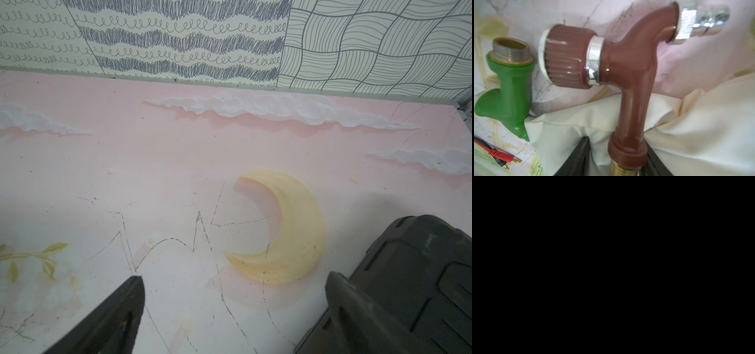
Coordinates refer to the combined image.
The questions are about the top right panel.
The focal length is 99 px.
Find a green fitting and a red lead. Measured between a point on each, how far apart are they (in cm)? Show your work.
Green fitting: pixel (507, 91), depth ≈ 8.5 cm
Red lead: pixel (501, 155), depth ≈ 15.8 cm
Gap in the image plane ≈ 13.4 cm
Depth gap = 15.8 - 8.5 = 7.3 cm
Total distance = sqrt(gap in the image plane^2 + depth gap^2) = sqrt(13.4^2 + 7.3^2) = 15.3 cm
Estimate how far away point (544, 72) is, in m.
0.060
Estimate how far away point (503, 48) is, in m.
0.069
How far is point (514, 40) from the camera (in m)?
0.080
